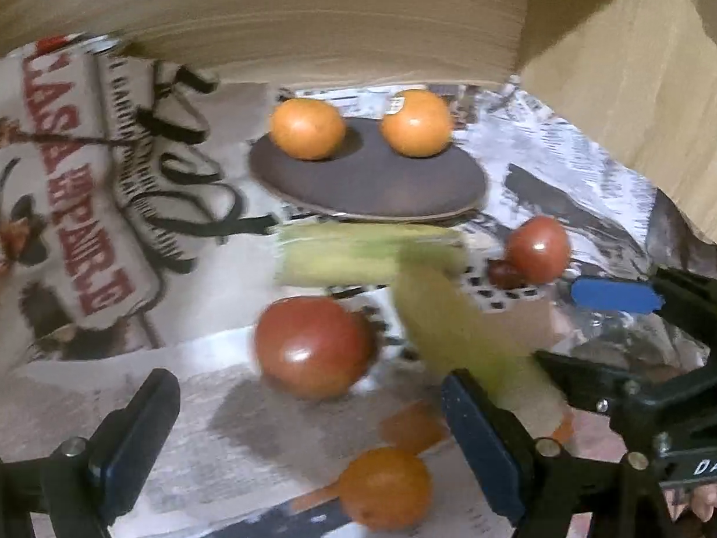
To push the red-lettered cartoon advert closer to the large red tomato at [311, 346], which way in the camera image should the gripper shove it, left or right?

right

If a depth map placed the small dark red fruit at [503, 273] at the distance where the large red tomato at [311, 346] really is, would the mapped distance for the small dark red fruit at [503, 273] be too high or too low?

too low

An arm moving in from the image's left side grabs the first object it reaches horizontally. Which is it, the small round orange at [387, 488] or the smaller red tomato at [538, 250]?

the small round orange

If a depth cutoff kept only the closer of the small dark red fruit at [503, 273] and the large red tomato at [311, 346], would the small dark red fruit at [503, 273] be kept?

no

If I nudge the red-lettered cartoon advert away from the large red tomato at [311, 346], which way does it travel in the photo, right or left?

left

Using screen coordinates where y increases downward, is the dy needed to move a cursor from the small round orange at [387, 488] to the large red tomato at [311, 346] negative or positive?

negative

